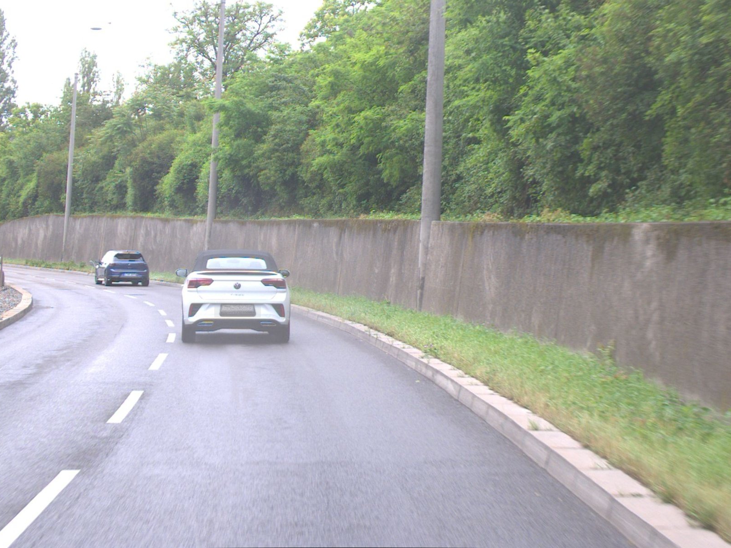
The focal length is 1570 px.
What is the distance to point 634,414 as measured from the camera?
37.3ft

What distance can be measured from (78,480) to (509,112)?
19335 millimetres

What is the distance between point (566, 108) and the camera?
2392 centimetres

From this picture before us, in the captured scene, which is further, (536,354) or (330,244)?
(330,244)

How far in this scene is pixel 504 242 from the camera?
78.0 feet

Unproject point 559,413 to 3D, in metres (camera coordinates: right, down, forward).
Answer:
(1.56, 1.11, 12.56)

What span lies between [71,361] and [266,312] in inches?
176

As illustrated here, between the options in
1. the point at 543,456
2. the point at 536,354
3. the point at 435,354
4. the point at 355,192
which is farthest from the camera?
the point at 355,192

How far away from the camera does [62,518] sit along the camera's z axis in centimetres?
874

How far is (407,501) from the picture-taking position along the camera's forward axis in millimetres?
9346

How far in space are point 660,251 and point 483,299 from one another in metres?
10.2

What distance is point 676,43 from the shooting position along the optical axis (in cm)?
1654

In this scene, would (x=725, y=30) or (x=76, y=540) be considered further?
(x=725, y=30)

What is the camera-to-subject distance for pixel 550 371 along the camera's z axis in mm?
15499

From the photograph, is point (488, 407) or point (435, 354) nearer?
point (488, 407)

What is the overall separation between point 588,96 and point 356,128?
23891 millimetres

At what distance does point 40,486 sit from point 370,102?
3411 cm

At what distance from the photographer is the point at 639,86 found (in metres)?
20.3

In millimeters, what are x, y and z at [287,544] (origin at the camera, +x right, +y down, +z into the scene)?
(-402, 1381, 8042)

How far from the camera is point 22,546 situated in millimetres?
7949

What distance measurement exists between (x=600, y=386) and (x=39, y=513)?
6.03 metres

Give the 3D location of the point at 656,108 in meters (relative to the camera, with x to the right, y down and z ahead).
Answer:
(3.66, -2.07, 19.71)

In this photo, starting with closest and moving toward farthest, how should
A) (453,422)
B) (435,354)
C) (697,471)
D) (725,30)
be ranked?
(697,471) < (453,422) < (725,30) < (435,354)
